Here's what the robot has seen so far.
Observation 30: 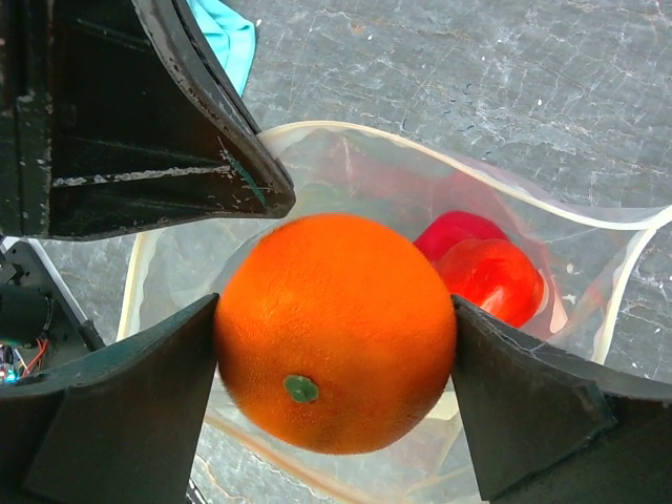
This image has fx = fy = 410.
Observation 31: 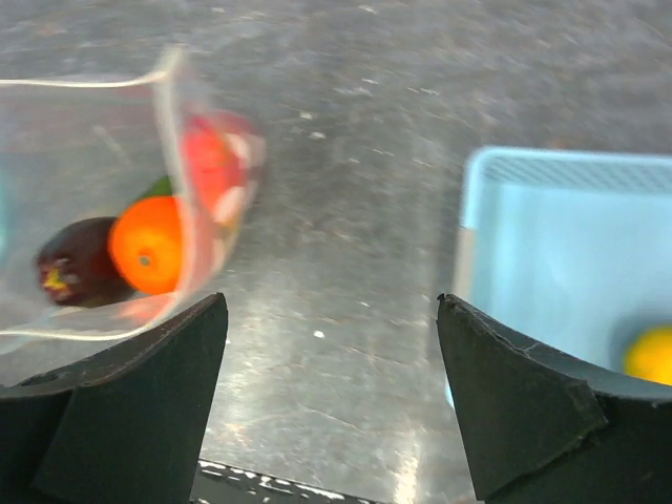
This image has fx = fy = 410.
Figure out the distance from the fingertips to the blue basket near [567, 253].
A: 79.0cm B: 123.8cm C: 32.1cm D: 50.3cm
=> C: 32.1cm
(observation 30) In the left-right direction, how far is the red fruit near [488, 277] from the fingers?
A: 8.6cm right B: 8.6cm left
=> A: 8.6cm right
